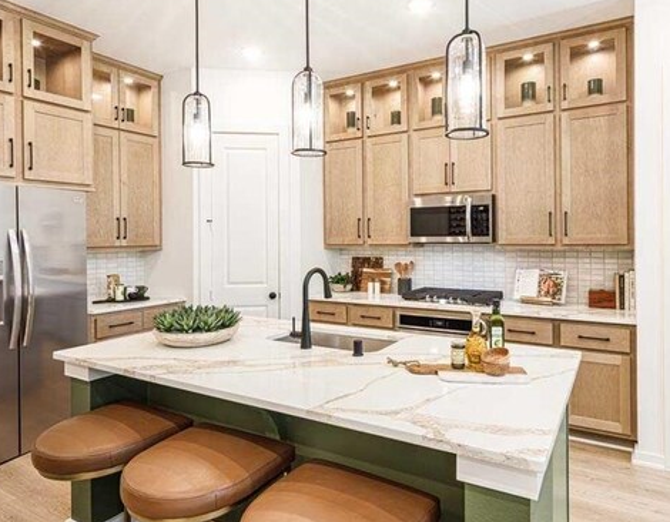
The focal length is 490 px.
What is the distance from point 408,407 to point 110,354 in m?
1.43

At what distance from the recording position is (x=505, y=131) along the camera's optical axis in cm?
373

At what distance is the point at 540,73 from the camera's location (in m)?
3.77

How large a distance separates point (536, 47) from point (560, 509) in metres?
3.16

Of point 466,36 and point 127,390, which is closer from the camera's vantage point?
point 466,36

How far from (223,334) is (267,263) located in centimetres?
221

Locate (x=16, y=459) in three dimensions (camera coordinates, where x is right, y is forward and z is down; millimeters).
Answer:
(-2037, 3283, 1280)

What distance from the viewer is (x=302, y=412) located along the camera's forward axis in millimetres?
1490

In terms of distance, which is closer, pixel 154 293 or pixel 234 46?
pixel 234 46

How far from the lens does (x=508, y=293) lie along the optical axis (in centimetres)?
406

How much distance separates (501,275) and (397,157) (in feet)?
4.51

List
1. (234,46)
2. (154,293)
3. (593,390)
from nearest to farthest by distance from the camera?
(593,390) → (234,46) → (154,293)

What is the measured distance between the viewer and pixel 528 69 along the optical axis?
3.81 metres

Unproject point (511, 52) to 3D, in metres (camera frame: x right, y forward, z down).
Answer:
(1.37, 3.71, -1.62)

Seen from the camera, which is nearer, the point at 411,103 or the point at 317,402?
the point at 317,402

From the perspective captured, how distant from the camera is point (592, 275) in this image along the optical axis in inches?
145

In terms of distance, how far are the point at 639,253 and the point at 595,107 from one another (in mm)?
1105

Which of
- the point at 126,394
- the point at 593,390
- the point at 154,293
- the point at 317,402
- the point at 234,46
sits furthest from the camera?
the point at 154,293

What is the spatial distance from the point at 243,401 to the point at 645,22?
127 inches

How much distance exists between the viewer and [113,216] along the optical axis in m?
4.33

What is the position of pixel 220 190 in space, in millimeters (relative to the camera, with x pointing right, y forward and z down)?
(-1018, 4471, -631)

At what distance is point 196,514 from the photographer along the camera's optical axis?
1506 mm

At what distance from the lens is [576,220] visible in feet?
11.3
